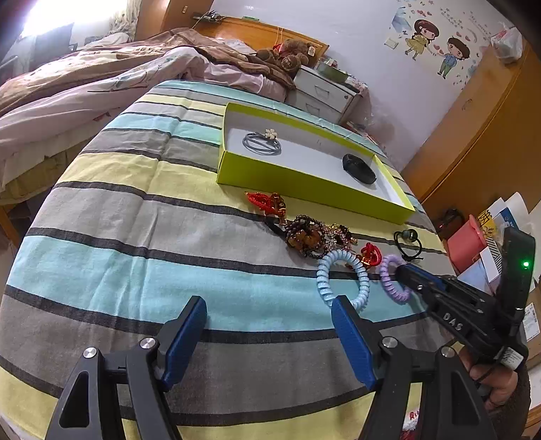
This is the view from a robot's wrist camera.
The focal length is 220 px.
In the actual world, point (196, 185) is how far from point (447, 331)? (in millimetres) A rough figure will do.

It's about 338 mm.

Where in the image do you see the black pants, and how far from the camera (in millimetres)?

I don't see any black pants in this image.

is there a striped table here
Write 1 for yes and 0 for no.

1

